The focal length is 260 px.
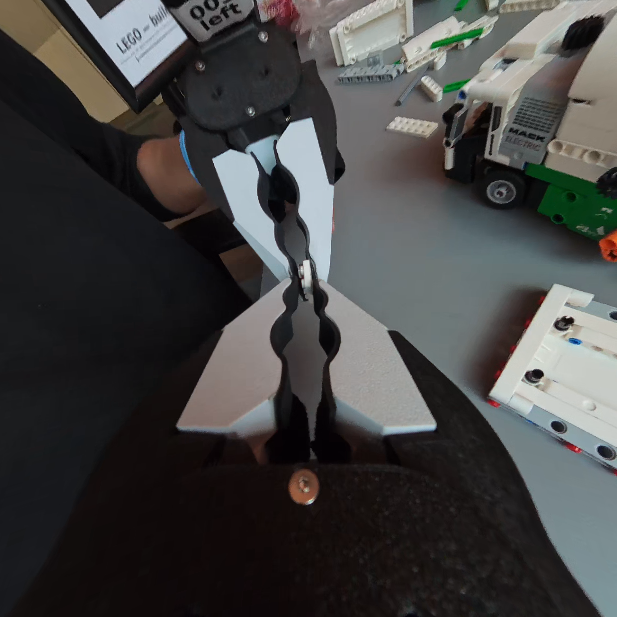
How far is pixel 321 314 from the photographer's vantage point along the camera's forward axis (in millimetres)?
105

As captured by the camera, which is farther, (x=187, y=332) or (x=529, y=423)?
(x=187, y=332)

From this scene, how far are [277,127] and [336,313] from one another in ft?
0.424

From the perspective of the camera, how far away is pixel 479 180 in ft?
0.649

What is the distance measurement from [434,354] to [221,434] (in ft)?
0.460

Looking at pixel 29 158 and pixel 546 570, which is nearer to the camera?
pixel 546 570

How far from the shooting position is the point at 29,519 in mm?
133

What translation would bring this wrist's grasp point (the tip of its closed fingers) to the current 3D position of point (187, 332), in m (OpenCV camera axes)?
(-0.109, 0.037, 0.084)

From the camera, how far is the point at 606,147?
0.113 m

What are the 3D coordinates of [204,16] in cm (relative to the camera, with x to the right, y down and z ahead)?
(-5.4, -15.2, 13.5)

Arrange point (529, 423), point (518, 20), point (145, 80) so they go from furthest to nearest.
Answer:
point (145, 80)
point (518, 20)
point (529, 423)

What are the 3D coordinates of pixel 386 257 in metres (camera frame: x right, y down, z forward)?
(0.062, -0.040, 0.205)

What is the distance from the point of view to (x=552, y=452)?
0.402ft

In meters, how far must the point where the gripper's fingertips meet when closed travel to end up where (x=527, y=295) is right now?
0.132

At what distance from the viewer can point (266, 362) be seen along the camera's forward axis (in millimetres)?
82

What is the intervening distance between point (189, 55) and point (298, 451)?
24.37 inches

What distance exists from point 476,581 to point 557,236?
199 mm

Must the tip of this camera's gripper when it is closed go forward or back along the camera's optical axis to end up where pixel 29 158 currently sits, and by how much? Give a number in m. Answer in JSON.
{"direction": "forward", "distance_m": 0.030}

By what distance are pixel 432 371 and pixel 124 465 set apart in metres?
0.083

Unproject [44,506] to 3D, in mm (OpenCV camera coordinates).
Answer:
(-141, 106, 138)

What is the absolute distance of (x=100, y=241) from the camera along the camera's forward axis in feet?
0.670

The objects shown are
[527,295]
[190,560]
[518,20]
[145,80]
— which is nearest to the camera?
[190,560]

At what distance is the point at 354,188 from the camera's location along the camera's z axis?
252mm

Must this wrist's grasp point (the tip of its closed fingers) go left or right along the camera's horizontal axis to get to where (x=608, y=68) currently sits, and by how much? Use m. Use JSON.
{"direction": "right", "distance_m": 0.115}

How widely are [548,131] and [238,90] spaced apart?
166mm

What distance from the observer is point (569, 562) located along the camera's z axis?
0.107m

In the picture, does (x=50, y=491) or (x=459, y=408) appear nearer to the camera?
(x=459, y=408)
